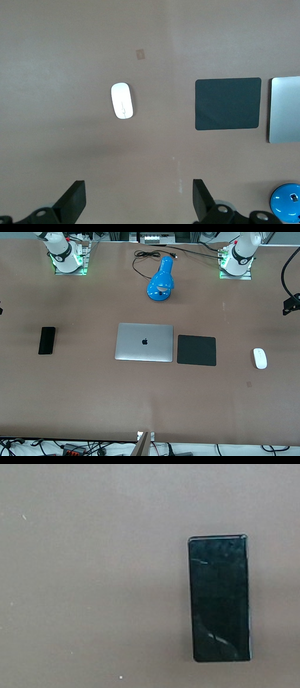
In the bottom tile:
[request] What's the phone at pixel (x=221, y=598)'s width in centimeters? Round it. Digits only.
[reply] 7
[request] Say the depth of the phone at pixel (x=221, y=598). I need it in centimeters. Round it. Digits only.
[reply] 56
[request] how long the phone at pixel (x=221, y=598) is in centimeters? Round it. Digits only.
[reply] 16
